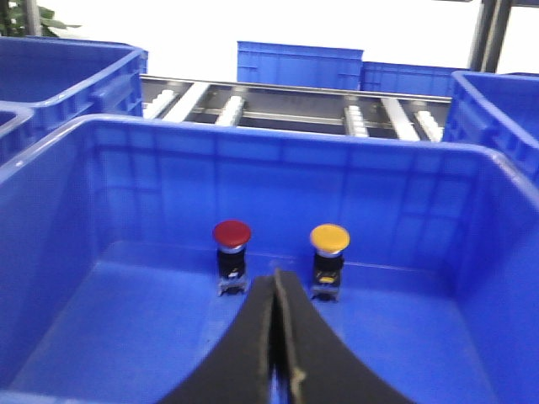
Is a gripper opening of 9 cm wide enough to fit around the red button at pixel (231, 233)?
Yes
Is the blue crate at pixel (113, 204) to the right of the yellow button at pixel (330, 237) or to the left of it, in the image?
left
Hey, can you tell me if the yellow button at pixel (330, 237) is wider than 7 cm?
No
